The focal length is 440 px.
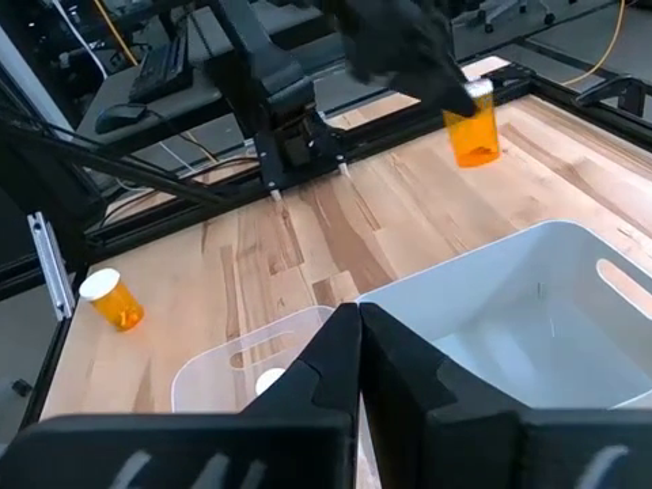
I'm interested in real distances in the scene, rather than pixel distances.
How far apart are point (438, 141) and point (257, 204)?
0.918 feet

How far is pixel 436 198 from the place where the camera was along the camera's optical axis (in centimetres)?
54.1

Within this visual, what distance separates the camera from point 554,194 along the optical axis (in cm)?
48.4

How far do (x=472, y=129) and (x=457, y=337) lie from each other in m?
0.184

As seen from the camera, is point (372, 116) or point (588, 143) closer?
point (588, 143)

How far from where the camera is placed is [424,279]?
344 millimetres

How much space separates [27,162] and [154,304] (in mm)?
251

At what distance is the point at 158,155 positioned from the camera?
0.985m

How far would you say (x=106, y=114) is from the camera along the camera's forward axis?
3.041 feet

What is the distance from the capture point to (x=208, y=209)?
2.158 feet

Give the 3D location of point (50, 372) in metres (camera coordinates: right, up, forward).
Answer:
(-0.318, -0.148, 0.501)

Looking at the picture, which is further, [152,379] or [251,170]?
[251,170]

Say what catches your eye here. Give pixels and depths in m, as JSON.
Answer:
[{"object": "white bin", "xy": [557, 326], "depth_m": 0.360}]

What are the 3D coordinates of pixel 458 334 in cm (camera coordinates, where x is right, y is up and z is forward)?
(11.4, -7.8, 38.1)

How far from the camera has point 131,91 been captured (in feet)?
3.484

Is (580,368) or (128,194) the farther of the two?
(128,194)

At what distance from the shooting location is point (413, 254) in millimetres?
478

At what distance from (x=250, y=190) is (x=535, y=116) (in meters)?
0.421
